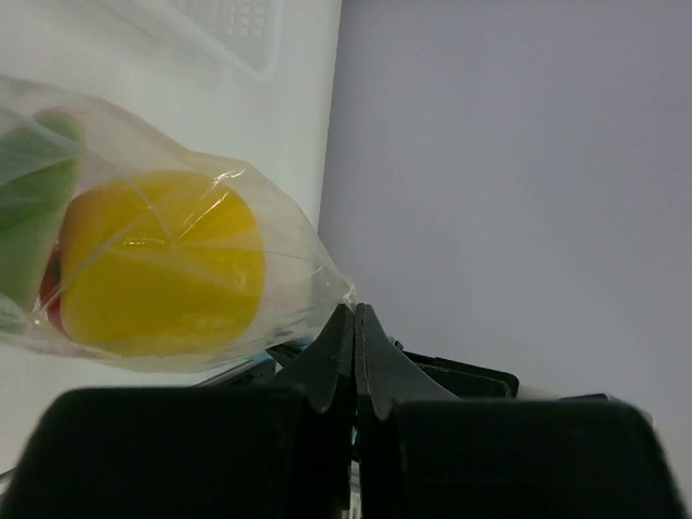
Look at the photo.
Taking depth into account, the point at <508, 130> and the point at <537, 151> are 0.07 m apart.
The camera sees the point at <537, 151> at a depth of 0.77 m.
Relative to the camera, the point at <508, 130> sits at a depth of 0.78 m.
